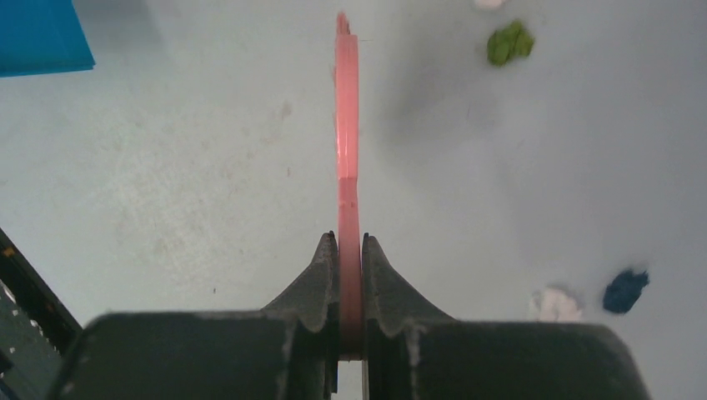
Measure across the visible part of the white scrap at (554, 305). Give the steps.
Real size: about 5.7 cm
Opposite edges: (529, 305), (579, 305)
Size in pixels = 579 - 529 = 50 px
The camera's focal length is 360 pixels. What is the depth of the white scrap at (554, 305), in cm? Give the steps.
Distance = focal length * real size / size in pixels = 360 * 5.7 / 50 = 41.0 cm
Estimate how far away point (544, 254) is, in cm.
39.8
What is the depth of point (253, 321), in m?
0.035
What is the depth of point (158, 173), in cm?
31.8
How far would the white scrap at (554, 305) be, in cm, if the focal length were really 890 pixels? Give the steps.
Distance = focal length * real size / size in pixels = 890 * 5.7 / 50 = 101.5 cm
